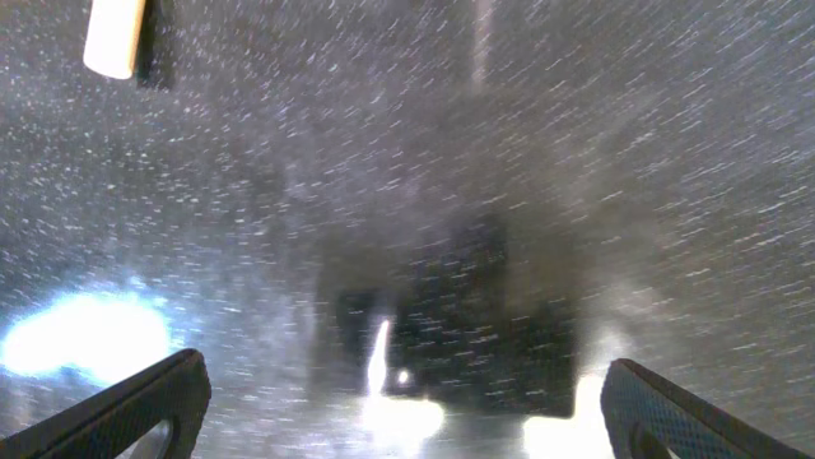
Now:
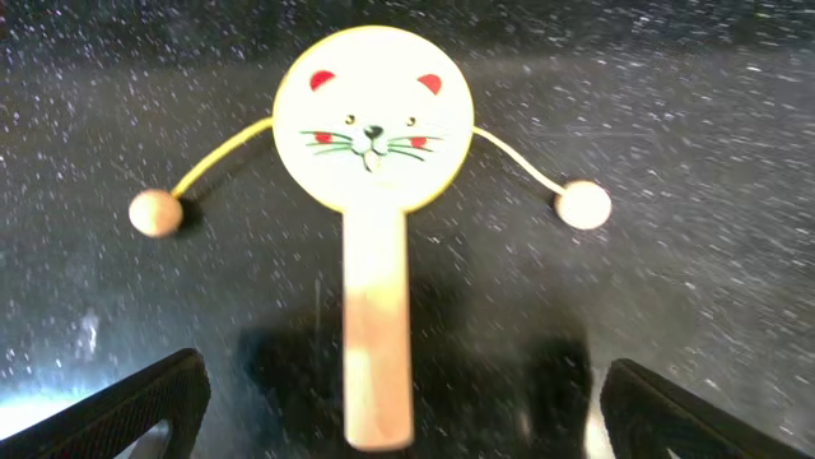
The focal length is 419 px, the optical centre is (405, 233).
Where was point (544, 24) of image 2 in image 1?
out of view
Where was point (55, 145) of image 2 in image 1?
out of view
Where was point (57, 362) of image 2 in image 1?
out of view
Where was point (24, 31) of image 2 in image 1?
out of view
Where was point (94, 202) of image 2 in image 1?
out of view
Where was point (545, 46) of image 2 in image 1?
out of view
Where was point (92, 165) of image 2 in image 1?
out of view
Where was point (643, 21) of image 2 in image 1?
out of view
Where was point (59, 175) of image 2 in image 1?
out of view
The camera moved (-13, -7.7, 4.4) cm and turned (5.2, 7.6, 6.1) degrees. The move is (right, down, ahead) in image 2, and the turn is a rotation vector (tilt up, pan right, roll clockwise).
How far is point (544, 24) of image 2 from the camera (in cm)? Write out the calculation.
In image 1: out of view, so can't triangulate
Depth ≈ 12.0 cm
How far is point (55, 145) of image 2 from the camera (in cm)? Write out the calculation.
In image 1: out of view, so can't triangulate
Depth ≈ 11.7 cm
